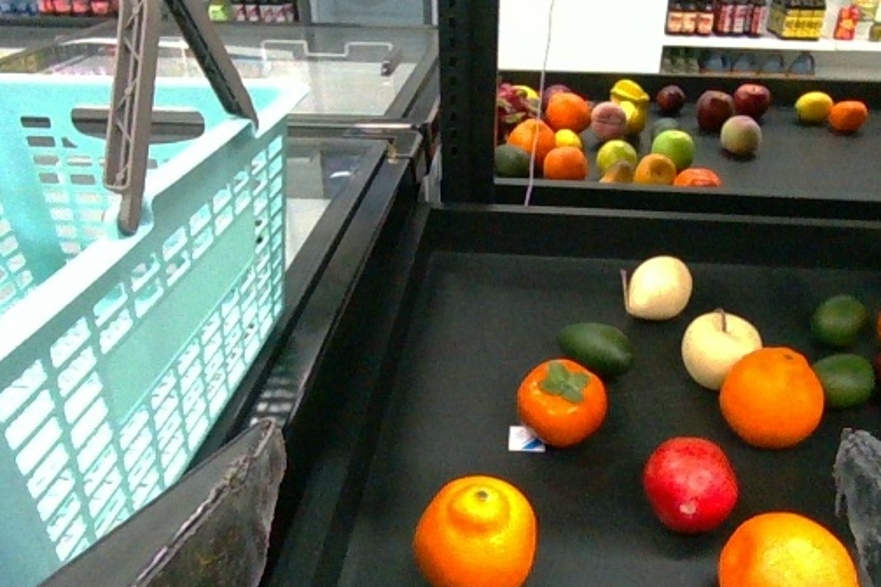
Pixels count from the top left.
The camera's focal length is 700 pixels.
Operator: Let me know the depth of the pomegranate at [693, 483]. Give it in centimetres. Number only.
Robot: 56
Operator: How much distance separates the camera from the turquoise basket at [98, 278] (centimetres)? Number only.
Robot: 28
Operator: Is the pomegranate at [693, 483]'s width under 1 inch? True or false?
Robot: false
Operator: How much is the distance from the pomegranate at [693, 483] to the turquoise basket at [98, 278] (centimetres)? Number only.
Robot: 45
